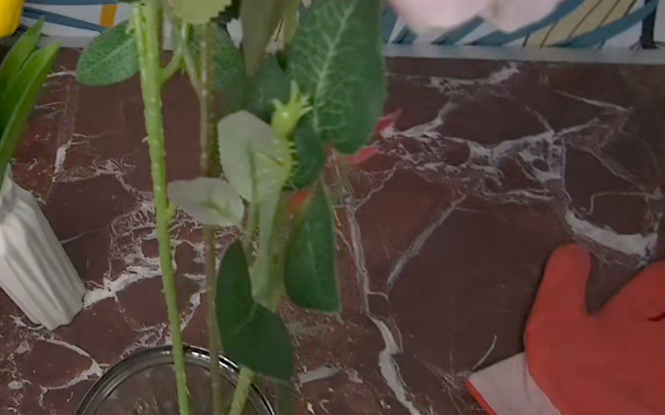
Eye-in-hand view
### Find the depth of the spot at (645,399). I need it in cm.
49.3 cm.

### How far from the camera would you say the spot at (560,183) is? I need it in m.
0.598 m.

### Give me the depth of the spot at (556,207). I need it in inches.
23.0 in.

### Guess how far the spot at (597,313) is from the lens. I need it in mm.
530 mm.

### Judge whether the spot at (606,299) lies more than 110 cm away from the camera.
No.

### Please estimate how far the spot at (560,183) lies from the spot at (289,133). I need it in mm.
493 mm.

